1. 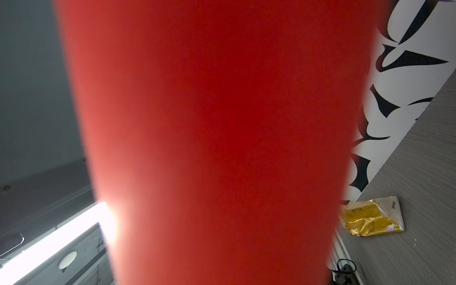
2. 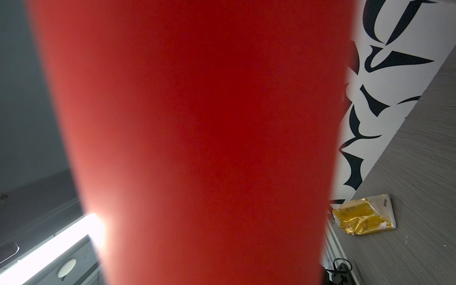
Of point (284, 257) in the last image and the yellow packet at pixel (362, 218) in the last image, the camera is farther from the yellow packet at pixel (362, 218) in the last image.
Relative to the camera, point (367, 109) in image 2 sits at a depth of 55.5 centimetres.
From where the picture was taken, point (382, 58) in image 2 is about 50.7 centimetres away.
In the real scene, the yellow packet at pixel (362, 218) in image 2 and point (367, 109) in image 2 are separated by 34.4 centimetres, point to point.
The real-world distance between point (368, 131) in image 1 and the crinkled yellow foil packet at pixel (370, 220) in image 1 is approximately 28.9 centimetres.
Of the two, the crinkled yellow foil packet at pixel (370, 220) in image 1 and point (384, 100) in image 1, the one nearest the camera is the crinkled yellow foil packet at pixel (370, 220) in image 1.
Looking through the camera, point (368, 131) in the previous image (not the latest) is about 56.7 centimetres away.
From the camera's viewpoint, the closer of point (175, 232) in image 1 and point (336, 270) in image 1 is point (175, 232) in image 1.
